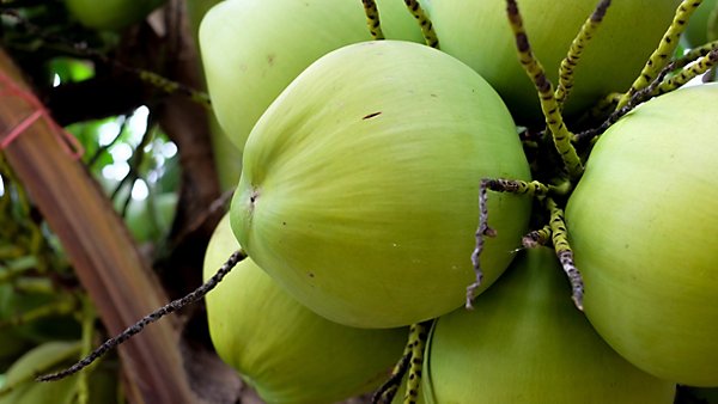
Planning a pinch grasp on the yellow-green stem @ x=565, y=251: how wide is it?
1.0 centimetres
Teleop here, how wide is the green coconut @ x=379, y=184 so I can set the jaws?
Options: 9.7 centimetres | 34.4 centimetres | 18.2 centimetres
18.2 centimetres
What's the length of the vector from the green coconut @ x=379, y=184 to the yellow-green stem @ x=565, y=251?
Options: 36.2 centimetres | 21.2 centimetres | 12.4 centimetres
12.4 centimetres
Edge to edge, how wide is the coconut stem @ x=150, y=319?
0.6 centimetres
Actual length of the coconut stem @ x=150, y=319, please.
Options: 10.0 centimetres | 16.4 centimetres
16.4 centimetres
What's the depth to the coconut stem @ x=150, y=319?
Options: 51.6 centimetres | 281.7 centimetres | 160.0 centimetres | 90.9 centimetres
90.9 centimetres
